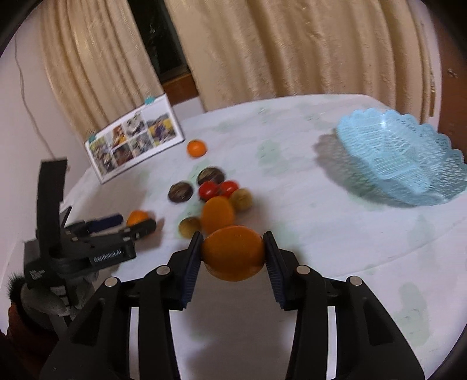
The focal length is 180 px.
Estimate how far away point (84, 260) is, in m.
0.105
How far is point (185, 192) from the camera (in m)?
0.254
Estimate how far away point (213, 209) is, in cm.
19.1
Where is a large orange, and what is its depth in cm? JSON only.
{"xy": [233, 253], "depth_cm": 10.2}
